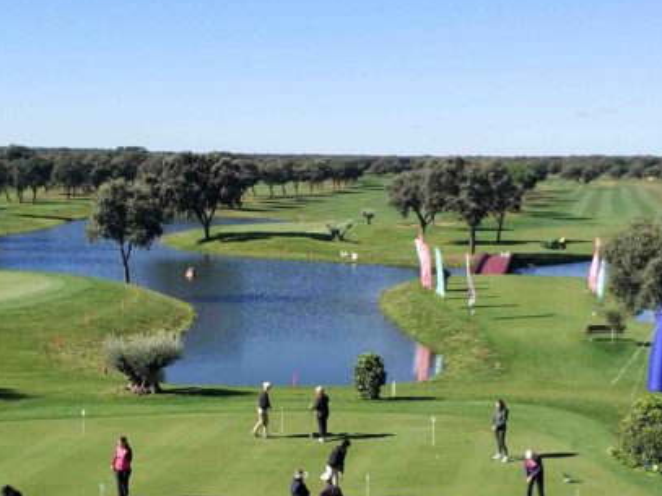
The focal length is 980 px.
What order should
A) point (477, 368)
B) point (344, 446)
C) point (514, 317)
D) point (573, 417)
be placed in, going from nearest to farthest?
point (344, 446), point (573, 417), point (477, 368), point (514, 317)

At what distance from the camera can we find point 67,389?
43.3 m

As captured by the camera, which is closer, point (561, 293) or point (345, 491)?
point (345, 491)

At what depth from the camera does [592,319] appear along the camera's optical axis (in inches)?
2513

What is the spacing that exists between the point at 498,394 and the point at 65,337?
3186 cm

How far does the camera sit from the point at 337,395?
133 ft

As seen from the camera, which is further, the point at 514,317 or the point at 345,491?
the point at 514,317

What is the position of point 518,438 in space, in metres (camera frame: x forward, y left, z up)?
(31.99, -6.16, -6.29)

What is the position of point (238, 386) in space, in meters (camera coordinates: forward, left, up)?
(50.90, 4.82, -7.24)

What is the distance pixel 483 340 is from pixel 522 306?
1154 centimetres

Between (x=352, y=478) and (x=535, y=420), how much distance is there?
10.1m

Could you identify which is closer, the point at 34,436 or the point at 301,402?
the point at 34,436

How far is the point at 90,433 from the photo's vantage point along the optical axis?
3204 cm

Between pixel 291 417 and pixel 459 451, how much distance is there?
703 centimetres

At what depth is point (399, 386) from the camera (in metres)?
45.9

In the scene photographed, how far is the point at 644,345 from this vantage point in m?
55.3

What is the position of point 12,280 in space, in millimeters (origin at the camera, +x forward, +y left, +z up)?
(79082, 25541, -2699)

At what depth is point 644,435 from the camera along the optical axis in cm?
2880

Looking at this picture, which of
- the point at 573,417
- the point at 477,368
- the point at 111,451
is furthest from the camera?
the point at 477,368

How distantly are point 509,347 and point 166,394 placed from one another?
25100mm

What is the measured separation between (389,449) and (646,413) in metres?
7.84

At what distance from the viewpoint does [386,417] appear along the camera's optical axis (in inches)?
1373

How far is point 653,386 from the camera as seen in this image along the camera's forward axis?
142 feet
